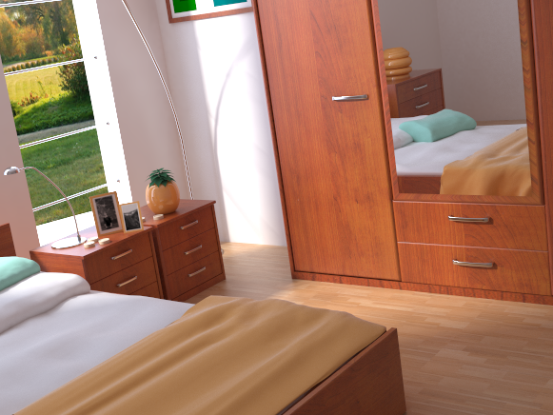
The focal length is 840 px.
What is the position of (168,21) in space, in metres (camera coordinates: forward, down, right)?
(4.87, -1.08, -0.63)

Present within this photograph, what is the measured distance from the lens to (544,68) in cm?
325

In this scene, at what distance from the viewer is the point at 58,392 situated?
2500 millimetres

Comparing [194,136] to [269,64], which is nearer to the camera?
[269,64]

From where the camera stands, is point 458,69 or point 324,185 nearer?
point 458,69

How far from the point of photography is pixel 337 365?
8.28ft

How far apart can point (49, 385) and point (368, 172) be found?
5.93 ft

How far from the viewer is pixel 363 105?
12.3 ft

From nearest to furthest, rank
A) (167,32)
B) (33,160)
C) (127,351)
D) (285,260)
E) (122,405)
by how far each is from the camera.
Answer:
(122,405) < (127,351) < (285,260) < (167,32) < (33,160)

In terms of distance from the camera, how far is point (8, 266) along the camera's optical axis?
138 inches

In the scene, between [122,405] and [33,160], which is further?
[33,160]

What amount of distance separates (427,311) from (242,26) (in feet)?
6.32

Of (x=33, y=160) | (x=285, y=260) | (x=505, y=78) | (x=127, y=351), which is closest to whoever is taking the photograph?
(x=127, y=351)

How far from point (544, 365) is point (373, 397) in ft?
2.43

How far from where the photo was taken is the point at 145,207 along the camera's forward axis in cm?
437

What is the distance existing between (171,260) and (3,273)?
89 centimetres

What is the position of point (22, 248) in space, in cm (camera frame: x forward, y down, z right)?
(422, 21, -128)

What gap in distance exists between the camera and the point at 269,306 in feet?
9.72

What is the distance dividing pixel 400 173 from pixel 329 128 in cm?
40

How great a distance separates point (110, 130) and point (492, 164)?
224cm

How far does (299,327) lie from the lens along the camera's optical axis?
9.13ft

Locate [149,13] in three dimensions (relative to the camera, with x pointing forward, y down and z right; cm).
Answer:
(488, -113, -74)

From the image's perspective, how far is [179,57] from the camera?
493 centimetres
